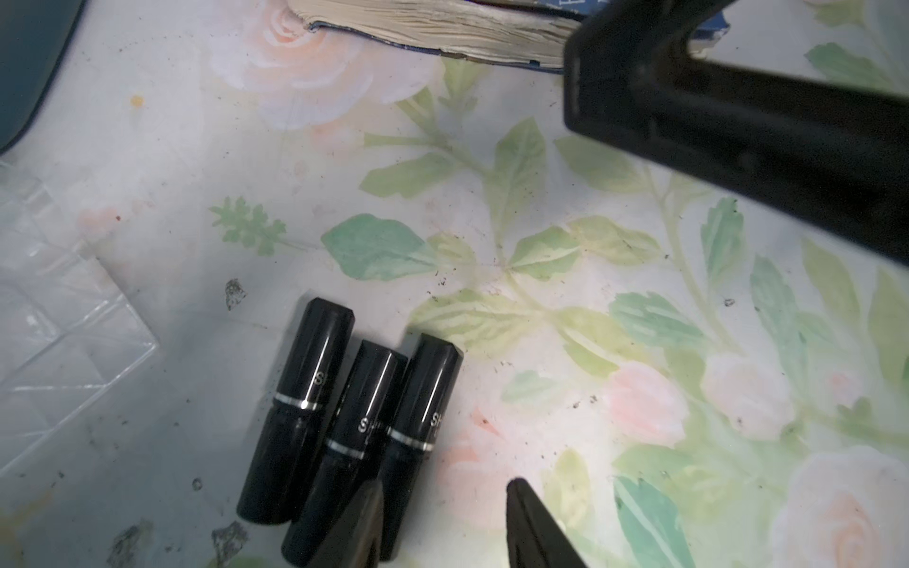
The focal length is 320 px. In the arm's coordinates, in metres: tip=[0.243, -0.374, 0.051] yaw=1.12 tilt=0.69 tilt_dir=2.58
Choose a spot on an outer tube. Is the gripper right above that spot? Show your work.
Outer tube: pixel (425, 422)
Spot straight below the gripper: (436, 455)
Offset right in the image ≈ -0.006 m
Offset up in the image ≈ 0.014 m
Image right, in the arm's axes = (cos(yaw), sin(yaw)) = (cos(1.12), sin(1.12)) = (0.436, 0.900)
Image up, in the arm's axes = (-sin(yaw), cos(yaw)) = (-0.900, 0.436)
Move = offset right × image right + offset up × image up = -0.006 × (0.436, 0.900) + 0.014 × (-0.900, 0.436) = (-0.015, 0.001) m
Goal = tip + move = (0.243, -0.374) + (-0.015, 0.001) = (0.228, -0.373) m
Distance to move = √((-0.015)² + 0.001²) = 0.015 m
Lined up (within 0.02 m)? 0.015 < 0.02, so yes
